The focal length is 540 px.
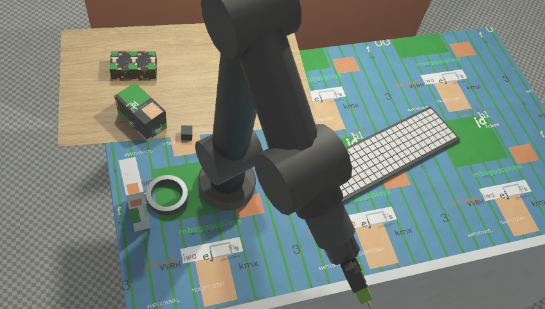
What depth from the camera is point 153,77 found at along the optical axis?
1.516 m

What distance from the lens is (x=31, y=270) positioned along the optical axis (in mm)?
2149

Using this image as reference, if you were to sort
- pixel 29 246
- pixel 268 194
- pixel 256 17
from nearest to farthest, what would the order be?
pixel 256 17 → pixel 268 194 → pixel 29 246

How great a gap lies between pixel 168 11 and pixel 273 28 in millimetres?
1122

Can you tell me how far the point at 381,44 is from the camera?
1702 millimetres

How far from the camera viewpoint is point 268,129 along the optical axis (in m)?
0.852

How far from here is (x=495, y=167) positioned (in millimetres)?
1496

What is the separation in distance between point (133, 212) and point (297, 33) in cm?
116.0

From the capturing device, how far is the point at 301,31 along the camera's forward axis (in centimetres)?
210.6

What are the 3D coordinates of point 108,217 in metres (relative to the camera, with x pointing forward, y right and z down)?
(2.304, -0.696, 0.266)

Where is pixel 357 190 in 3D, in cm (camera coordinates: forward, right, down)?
(139.3, 21.8, 9.1)

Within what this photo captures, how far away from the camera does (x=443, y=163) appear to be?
1485 millimetres

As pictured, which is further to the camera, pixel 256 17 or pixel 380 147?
pixel 380 147

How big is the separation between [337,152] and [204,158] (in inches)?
17.80

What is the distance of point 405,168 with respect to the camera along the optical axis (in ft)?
4.754

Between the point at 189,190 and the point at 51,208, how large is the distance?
3.929 feet

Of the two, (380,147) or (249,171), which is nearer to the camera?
(249,171)
